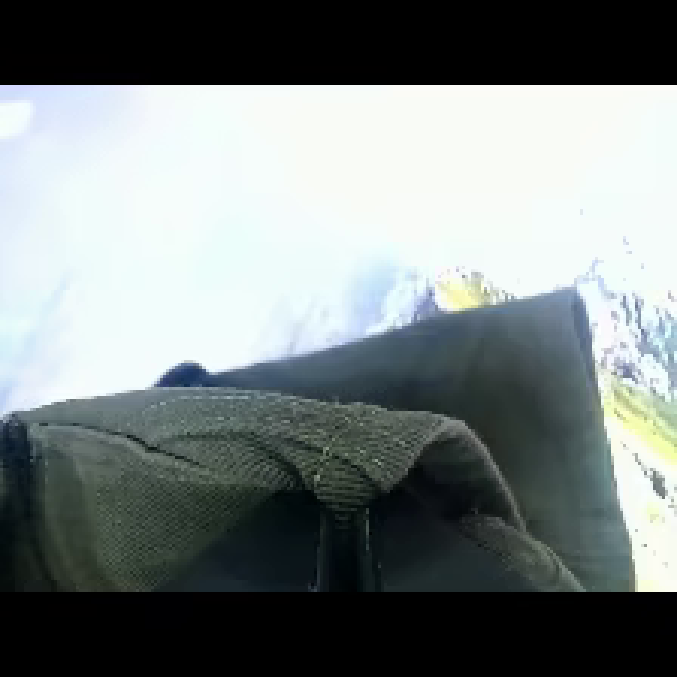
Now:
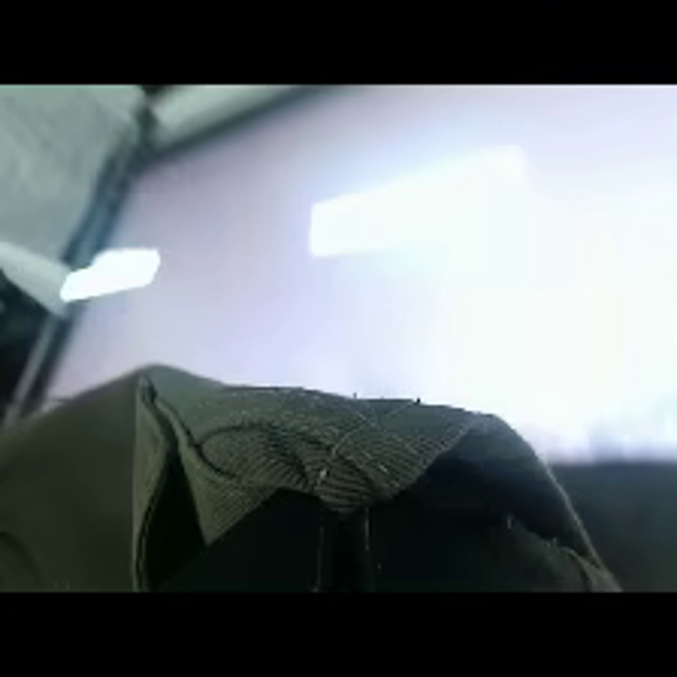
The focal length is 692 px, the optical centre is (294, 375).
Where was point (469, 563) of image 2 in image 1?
on the gripper
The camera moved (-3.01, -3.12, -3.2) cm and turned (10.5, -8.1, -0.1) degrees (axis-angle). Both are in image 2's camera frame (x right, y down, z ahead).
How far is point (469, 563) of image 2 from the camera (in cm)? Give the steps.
In image 1: it moves with the camera, so can't triangulate
Estimated depth ≈ 10.4 cm
